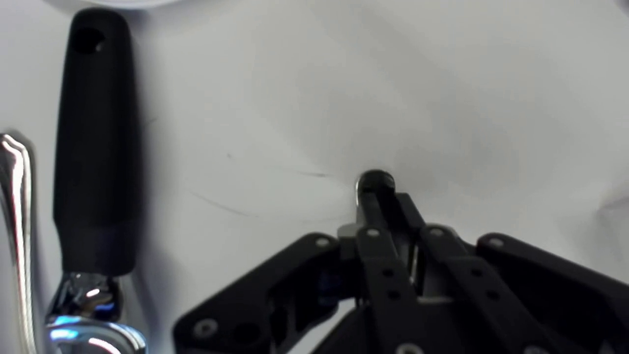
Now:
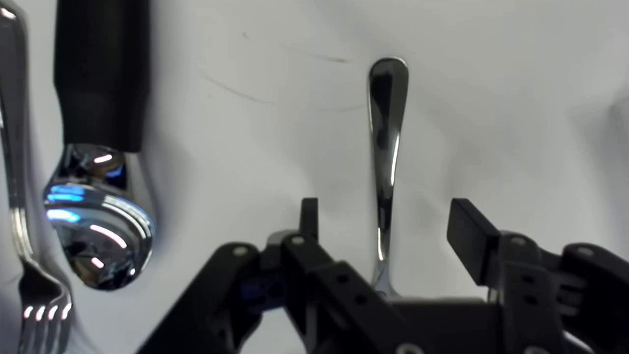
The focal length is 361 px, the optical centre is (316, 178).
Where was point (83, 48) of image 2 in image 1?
[78, 188]
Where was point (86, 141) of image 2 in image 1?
[82, 271]
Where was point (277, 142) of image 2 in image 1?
[267, 252]
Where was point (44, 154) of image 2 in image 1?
[49, 267]
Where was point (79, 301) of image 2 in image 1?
out of view
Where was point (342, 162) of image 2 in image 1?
hidden
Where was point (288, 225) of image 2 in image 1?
hidden
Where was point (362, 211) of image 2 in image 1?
hidden
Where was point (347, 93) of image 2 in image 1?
[333, 204]
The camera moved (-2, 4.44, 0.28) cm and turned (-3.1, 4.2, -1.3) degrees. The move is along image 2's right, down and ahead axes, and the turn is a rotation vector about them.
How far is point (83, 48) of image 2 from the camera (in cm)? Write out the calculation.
Same point in image 1: (78, 188)
Lens distortion: small
Without the rotation = (78, 188) rotated by (3.1, -4.2, 1.3) degrees = (38, 162)
Parallax in y = 162 - 48 = 114 px
Pixels from centre = 162 - 178 = -16 px
Depth = (focal length · move down - pixels from centre · move ahead) / parallax = (361 · 4.44 - (-16) · 0.28) / 114 = (1602.84 - (-4.48)) / 114 = 1607.32 / 114 = 14.1 cm
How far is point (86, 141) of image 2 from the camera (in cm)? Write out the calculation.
Same point in image 1: (82, 271)
Lens distortion: small
Without the rotation = (82, 271) rotated by (3.1, -4.2, 1.3) degrees = (44, 249)
Parallax in y = 249 - 141 = 108 px
Pixels from centre = 249 - 178 = 71 px
Depth = (focal length · move down - pixels from centre · move ahead) / parallax = (361 · 4.44 - 71 · 0.28) / 108 = (1602.84 - 19.88) / 108 = 1582.96 / 108 = 14.7 cm
